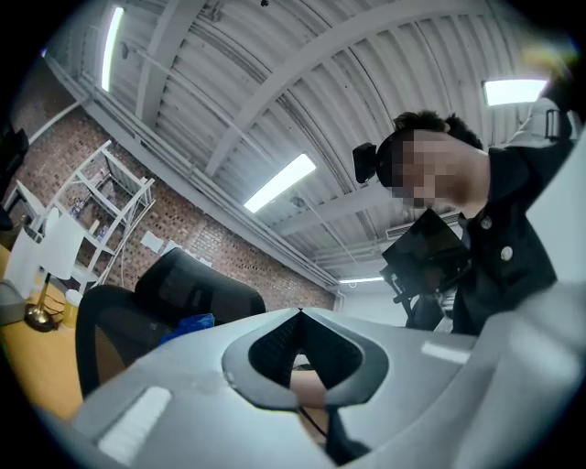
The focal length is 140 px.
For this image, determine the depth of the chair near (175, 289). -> 0.7 ft.
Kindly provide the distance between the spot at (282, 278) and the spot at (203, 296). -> 9.6 ft.
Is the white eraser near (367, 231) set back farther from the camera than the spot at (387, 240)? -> No white eraser in this image.
